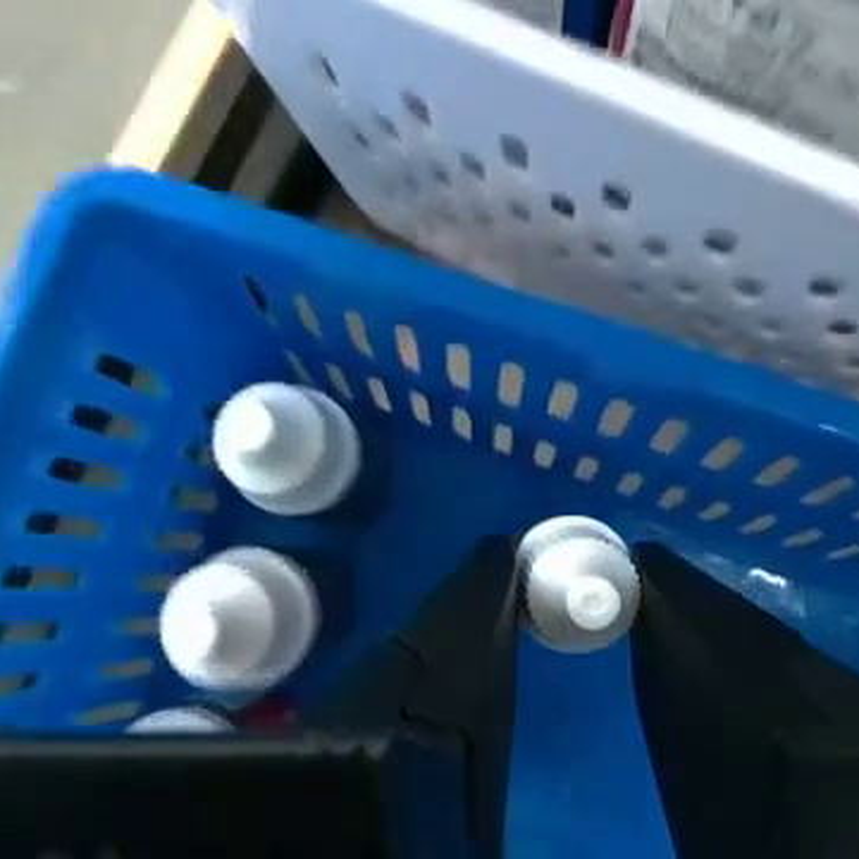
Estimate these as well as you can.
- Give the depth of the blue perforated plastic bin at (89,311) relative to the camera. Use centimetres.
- approximately 8.7 cm
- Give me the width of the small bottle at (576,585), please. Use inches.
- approximately 0.5 in
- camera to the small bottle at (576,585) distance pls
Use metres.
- approximately 0.090 m
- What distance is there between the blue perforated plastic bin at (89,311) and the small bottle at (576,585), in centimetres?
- approximately 6.4 cm
